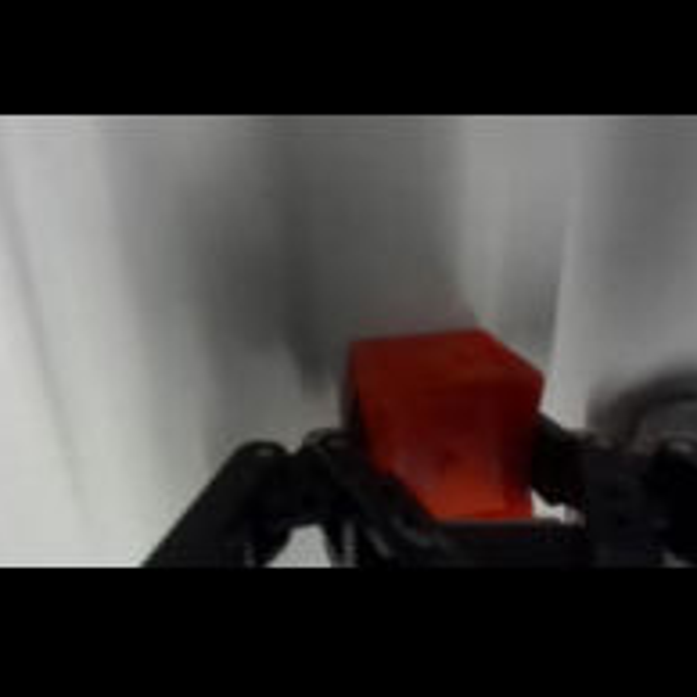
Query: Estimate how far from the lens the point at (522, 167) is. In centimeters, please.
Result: 15.3 cm
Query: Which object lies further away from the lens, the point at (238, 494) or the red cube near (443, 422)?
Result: the red cube near (443, 422)
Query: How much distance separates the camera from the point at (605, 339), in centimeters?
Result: 17.4 cm
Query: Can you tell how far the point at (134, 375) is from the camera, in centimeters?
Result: 17.0 cm
